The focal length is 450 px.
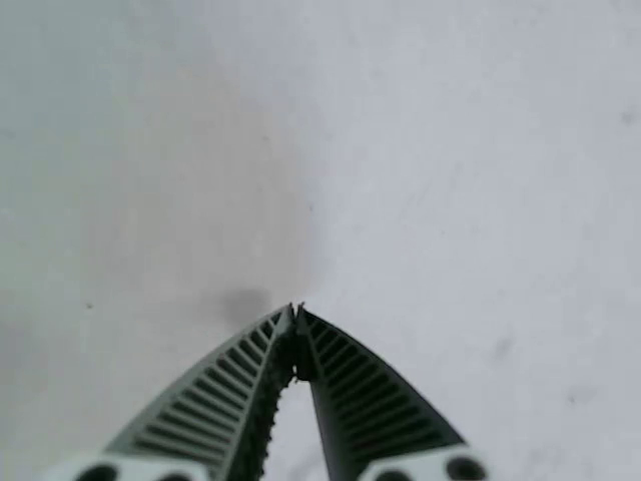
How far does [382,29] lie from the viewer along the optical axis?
4.71 inches

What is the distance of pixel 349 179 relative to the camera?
125 millimetres

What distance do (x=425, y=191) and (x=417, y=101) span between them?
0.025m

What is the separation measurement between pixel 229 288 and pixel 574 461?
0.122 meters

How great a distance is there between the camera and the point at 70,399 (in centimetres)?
12.8

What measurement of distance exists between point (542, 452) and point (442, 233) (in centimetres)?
7.7

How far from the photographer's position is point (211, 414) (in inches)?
3.37

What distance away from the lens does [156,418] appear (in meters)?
0.084

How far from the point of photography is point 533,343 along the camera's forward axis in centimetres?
13.8

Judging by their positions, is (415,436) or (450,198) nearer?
(415,436)

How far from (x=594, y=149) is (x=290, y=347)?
10.2 cm

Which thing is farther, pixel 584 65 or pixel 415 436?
pixel 584 65

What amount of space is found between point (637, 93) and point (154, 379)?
15.8 centimetres

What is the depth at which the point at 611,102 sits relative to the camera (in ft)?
0.422

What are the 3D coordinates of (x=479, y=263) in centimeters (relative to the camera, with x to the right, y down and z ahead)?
(4.9, 0.8, 13.3)

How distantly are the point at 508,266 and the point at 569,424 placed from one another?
0.055 meters

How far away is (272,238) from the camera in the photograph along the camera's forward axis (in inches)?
4.97

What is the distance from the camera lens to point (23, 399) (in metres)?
0.127

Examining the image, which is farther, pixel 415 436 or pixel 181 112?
pixel 181 112

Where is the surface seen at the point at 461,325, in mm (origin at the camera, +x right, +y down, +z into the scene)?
(45, 27, 135)

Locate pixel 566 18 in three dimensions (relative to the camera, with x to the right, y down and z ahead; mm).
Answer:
(70, -59, 124)
